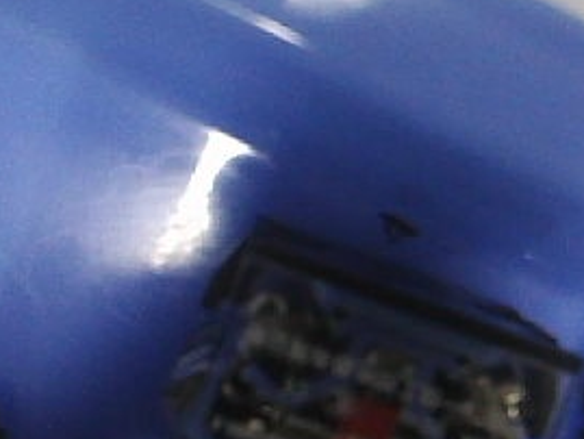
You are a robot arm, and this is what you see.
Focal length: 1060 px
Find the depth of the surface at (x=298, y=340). 9.9 cm
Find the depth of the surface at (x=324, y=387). 9.9 cm
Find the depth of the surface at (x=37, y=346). 13.0 cm
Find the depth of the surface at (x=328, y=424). 10.0 cm
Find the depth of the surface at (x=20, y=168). 12.7 cm
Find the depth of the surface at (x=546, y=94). 10.8 cm
